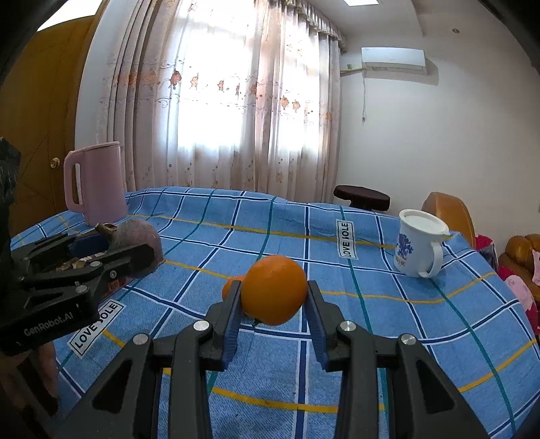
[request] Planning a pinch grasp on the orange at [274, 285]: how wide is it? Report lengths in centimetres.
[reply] 3.3
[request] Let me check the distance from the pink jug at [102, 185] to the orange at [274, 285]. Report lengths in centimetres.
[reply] 54.5
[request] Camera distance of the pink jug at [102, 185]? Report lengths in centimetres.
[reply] 38.8
